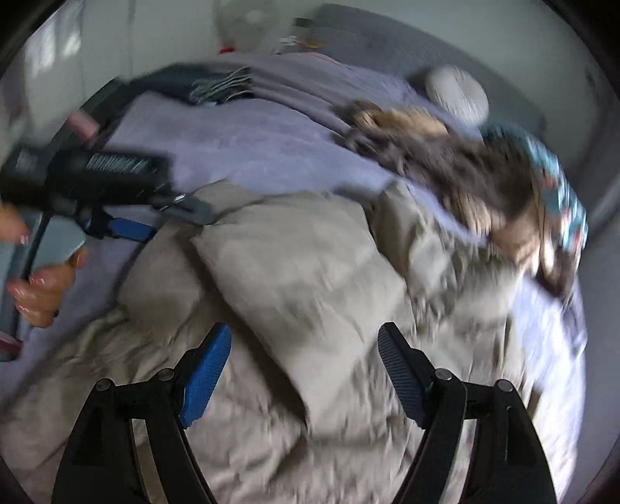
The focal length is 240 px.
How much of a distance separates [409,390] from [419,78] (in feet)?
5.006

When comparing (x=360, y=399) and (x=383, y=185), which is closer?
(x=360, y=399)

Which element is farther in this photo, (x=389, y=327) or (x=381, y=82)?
(x=381, y=82)

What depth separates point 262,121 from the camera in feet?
1.323

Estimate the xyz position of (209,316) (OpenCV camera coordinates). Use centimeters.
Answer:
(-7.2, 3.9, 16.9)

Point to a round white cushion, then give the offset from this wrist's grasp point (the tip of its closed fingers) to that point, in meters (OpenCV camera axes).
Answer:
(457, 93), offset (0.774, -0.896, 0.638)

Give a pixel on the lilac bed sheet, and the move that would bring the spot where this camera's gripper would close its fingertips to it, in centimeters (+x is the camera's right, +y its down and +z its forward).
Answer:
(248, 144), offset (-8.9, -23.2, 21.5)

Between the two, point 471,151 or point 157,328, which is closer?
point 157,328

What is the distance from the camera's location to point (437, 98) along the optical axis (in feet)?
2.685

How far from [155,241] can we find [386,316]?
0.221 m

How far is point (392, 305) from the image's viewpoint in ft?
0.690

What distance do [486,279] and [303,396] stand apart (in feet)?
0.794

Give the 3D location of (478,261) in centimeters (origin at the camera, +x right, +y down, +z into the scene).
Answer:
(21.6, -0.5, 23.5)

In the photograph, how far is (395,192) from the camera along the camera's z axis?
0.259 m

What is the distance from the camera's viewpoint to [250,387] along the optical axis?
0.487 ft

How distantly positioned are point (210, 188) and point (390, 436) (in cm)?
28.6

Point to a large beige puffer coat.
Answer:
(310, 295)

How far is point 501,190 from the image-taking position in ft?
1.115

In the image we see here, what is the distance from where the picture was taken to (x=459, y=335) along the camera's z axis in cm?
22.0

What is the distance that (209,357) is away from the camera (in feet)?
0.269
